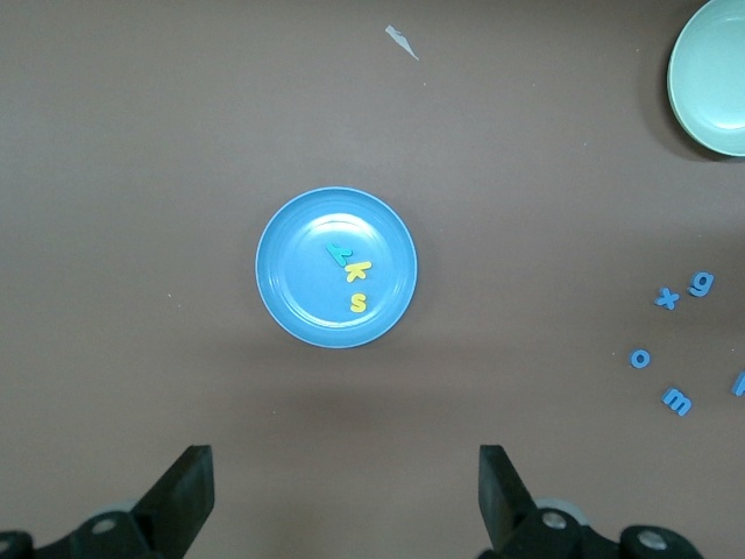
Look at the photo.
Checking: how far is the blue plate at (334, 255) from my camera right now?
565 millimeters.

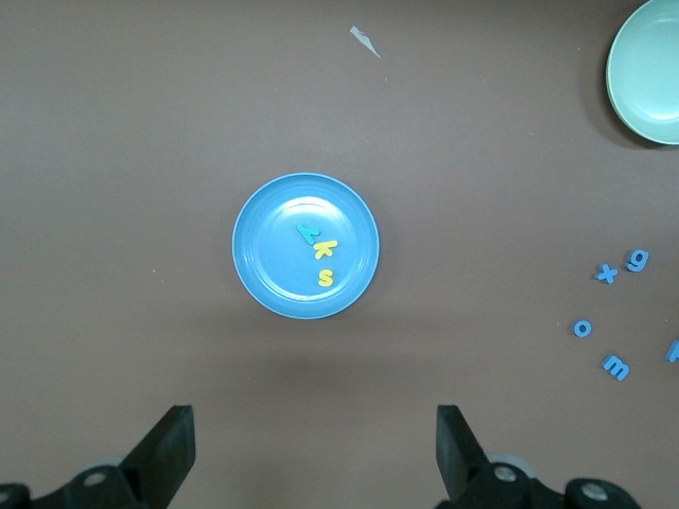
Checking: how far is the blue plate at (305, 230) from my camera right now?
566 millimeters.

